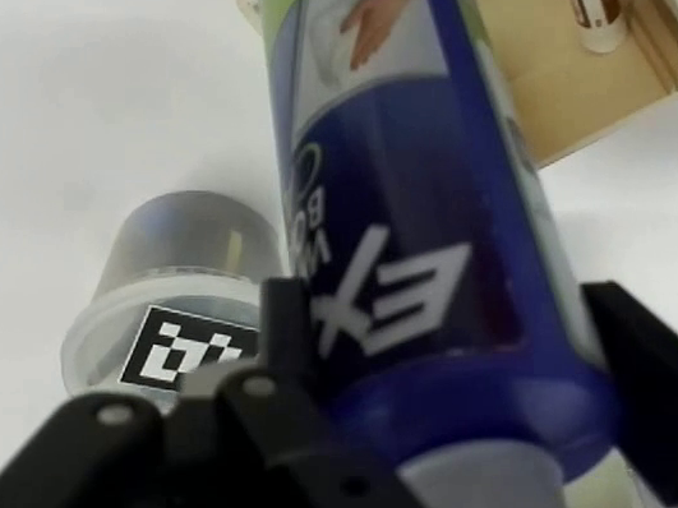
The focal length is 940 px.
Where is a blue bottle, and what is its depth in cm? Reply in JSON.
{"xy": [457, 377], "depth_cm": 13.3}
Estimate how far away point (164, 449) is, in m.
0.116
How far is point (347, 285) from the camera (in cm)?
15.0
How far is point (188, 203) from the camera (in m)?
0.452
